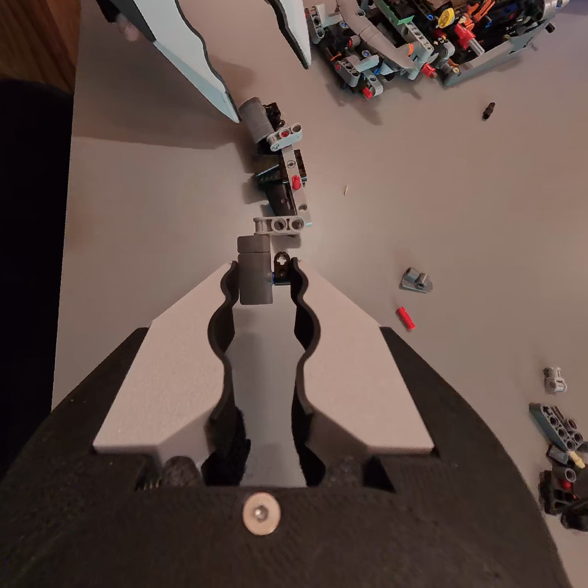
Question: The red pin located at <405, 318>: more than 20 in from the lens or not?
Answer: No

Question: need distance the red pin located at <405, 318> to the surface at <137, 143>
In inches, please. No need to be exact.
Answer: Around 8 in

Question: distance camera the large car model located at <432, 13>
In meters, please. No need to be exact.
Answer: Around 0.26 m

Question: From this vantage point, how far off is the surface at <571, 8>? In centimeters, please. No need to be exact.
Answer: Around 37 cm

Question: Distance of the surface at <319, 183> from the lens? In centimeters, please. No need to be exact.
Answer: Around 23 cm

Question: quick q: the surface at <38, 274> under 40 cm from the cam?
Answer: Yes

